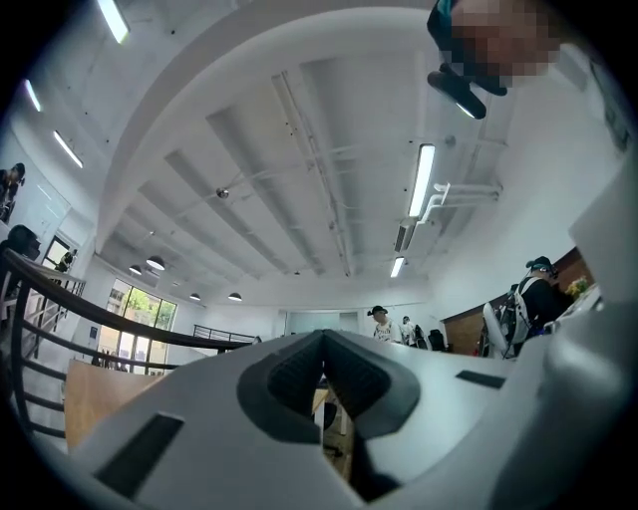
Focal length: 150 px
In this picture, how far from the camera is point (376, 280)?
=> 4.94 metres
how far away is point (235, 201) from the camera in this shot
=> 2.96 metres
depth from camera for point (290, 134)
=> 1.66 metres
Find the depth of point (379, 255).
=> 4.18 metres
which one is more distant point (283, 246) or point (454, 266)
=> point (283, 246)
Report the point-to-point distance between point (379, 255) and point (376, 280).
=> 1.16 metres
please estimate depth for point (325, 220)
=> 3.27 metres
